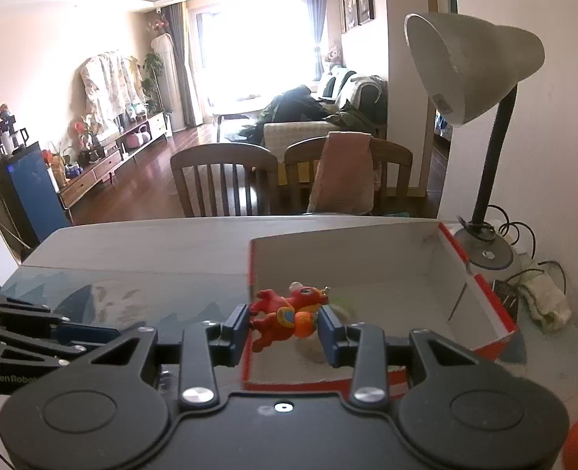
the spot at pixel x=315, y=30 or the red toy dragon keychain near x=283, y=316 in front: red toy dragon keychain near x=283, y=316
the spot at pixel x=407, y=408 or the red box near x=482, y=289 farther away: red box near x=482, y=289
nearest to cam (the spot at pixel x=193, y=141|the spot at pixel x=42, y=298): spot at pixel x=42, y=298
